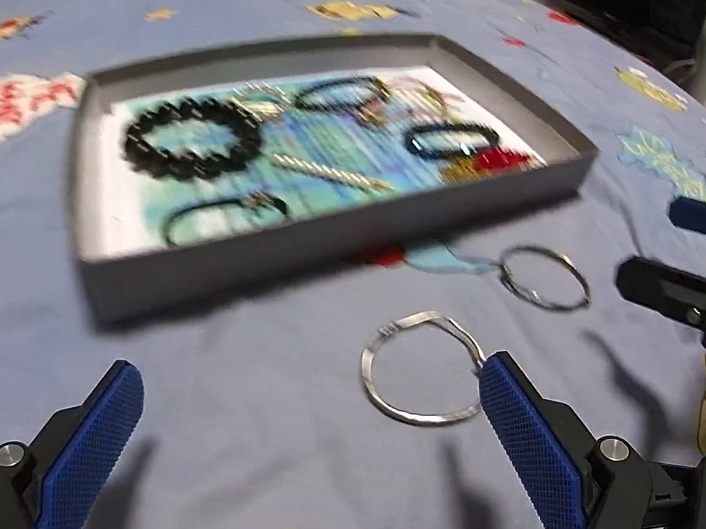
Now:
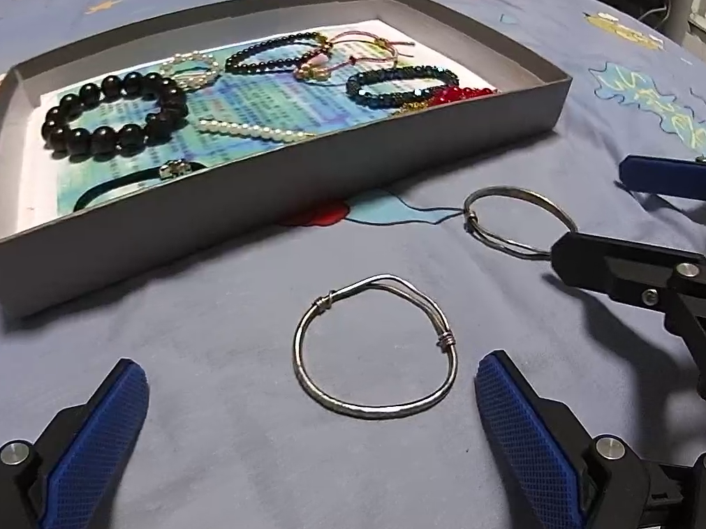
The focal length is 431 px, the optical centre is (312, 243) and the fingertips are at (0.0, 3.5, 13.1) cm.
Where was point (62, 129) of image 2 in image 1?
[148, 148]
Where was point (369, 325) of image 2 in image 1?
[422, 353]
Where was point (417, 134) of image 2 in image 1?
[465, 196]
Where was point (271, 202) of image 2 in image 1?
[348, 244]
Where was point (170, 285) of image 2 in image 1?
[258, 307]
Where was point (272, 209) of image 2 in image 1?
[346, 250]
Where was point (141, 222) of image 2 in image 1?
[237, 255]
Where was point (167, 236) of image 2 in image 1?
[261, 266]
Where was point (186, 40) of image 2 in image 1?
[254, 70]
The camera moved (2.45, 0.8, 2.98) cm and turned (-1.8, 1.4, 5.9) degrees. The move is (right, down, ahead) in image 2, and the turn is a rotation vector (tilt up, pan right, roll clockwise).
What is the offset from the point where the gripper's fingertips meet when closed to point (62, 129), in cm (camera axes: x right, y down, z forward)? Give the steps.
Match in image 1: (148, 148)
Lens distortion: too large to triangulate
Depth ≈ 19.0 cm
Right of the camera ≈ -12.9 cm
Down from the camera ≈ -5.9 cm
From the fingertips = (right, down, depth) - fingertips = (-12.9, -5.9, 19.0) - (0.0, 3.5, 13.1) = (-12.9, -9.4, 5.9) cm
Is that point where the fingertips would close? no
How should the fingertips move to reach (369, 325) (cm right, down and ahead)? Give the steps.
Match in image 1: (422, 353)
Lens distortion: too large to triangulate
Depth ≈ 12.8 cm
Right of the camera = (x - centre x) · depth / focal length = (369 - 312) · 12.8 / 431 = 1.7 cm
Down from the camera = (y - centre y) · depth / focal length = (325 - 243) · 12.8 / 431 = 2.4 cm
From the fingertips = (right, down, depth) - fingertips = (1.7, 2.4, 12.8) - (0.0, 3.5, 13.1) = (1.7, -1.1, -0.3) cm
Is that point where the fingertips would close? maybe
